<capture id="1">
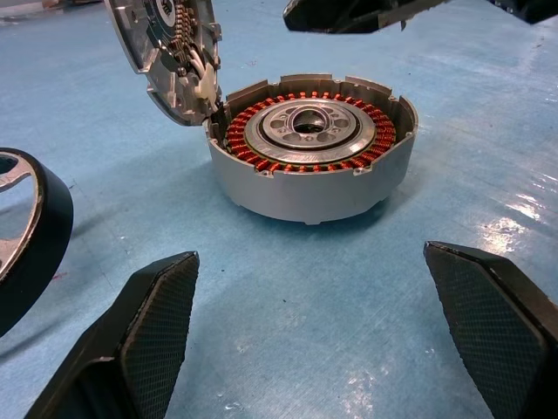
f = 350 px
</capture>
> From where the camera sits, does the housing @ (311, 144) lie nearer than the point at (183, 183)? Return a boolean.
true
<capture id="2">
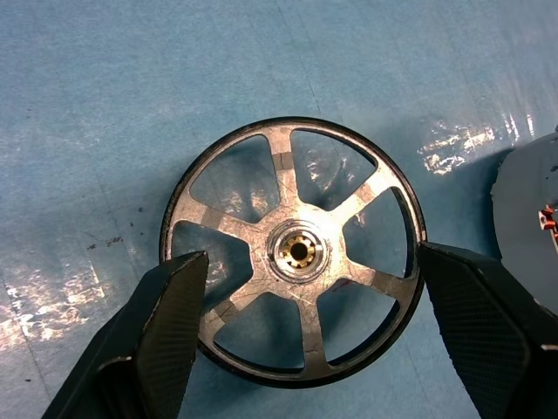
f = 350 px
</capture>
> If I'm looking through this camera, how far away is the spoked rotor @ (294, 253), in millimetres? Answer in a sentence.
From the look of it, the spoked rotor @ (294, 253) is 112 mm from the camera.
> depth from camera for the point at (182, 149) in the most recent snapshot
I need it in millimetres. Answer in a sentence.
The scene depth at the point at (182, 149) in the most recent snapshot is 122 mm.
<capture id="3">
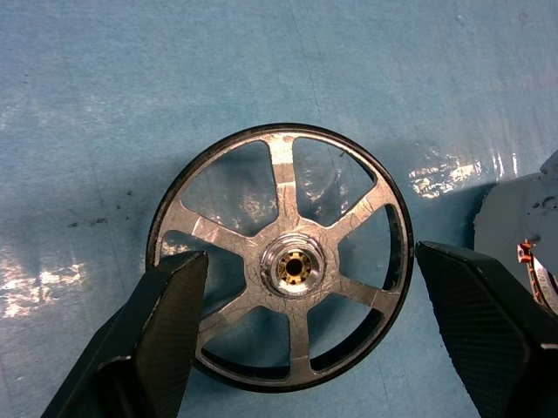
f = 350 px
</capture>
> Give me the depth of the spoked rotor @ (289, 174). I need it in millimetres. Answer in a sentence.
The distance between the camera and the spoked rotor @ (289, 174) comes out to 112 mm.
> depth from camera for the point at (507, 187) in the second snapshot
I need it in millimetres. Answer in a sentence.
The point at (507, 187) in the second snapshot appears at a camera distance of 162 mm.
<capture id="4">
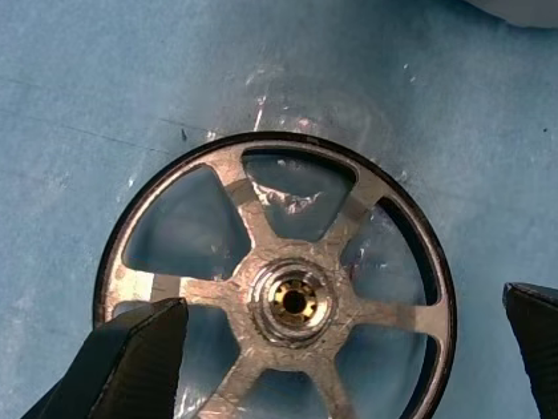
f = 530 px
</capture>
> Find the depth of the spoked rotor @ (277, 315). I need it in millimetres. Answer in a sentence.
Along the camera's viewing axis, the spoked rotor @ (277, 315) is 118 mm out.
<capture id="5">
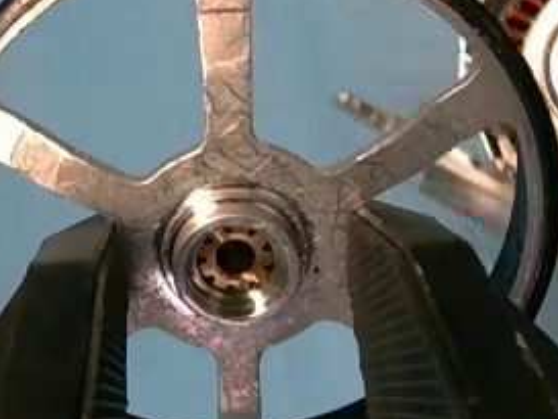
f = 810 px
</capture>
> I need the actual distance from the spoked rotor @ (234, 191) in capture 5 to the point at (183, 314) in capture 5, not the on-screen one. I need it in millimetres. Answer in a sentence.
The Euclidean distance from the spoked rotor @ (234, 191) in capture 5 to the point at (183, 314) in capture 5 measures 17 mm.
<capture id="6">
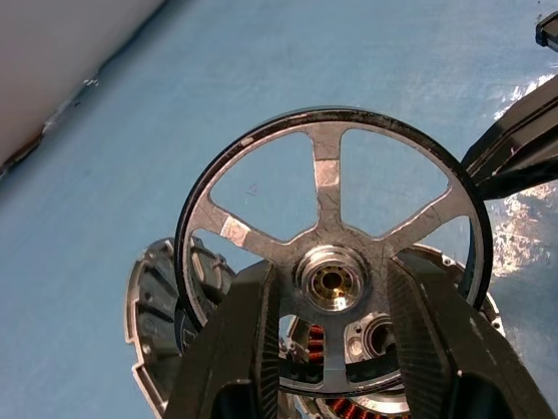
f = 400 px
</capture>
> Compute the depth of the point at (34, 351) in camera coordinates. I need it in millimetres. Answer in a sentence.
The point at (34, 351) is at a depth of 304 mm.
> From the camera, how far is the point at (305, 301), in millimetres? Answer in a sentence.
Looking through the camera, the point at (305, 301) is about 100 mm away.
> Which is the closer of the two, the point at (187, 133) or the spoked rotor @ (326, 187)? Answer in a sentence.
The point at (187, 133) and the spoked rotor @ (326, 187) differ in depth, and the closer of them is the spoked rotor @ (326, 187).
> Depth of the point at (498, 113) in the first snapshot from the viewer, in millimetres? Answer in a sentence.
The distance from the camera to the point at (498, 113) in the first snapshot is 221 mm.
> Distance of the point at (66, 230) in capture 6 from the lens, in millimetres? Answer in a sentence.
The distance between the camera and the point at (66, 230) in capture 6 comes out to 373 mm.
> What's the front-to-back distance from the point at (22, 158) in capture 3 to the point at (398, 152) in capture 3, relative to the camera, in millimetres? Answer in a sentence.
Relative to the point at (22, 158) in capture 3, the point at (398, 152) in capture 3 is further back by 66 mm.
